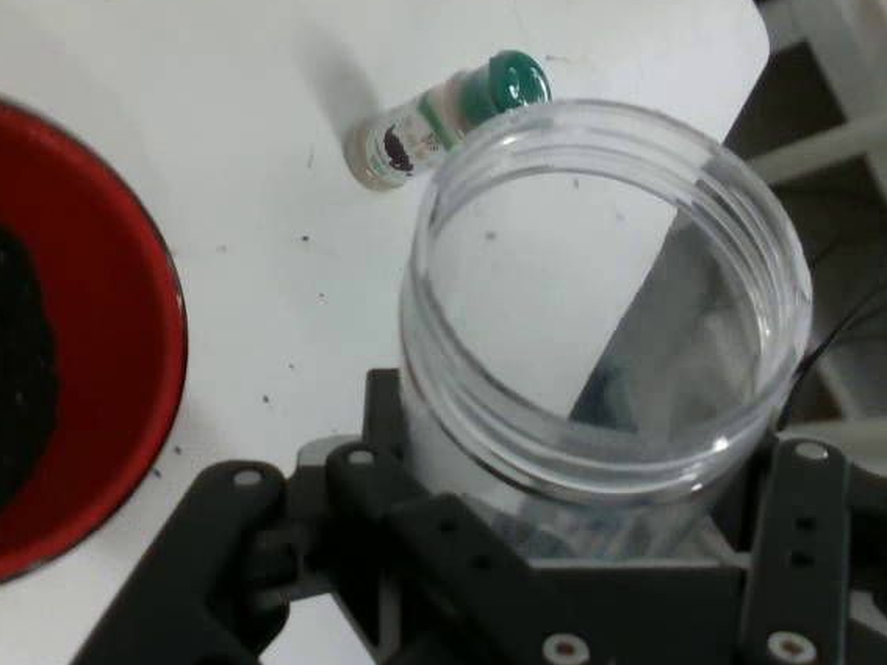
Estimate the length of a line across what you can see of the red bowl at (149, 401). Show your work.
Physical size ≈ 14.1 cm
Opposite edges: (39, 118), (39, 564)
Size in the image = 564 − 118 = 446 px
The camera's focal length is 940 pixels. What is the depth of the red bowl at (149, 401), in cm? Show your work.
Distance = focal length × physical size / size in the image = 940 × 14.1 / 446 = 29.7 cm
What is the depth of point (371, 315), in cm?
46.3
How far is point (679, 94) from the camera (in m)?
0.678
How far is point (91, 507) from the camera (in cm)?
29.8
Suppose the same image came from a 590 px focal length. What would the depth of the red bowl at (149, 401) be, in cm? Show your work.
Distance = focal length × physical size / size in the image = 590 × 14.1 / 446 = 18.7 cm
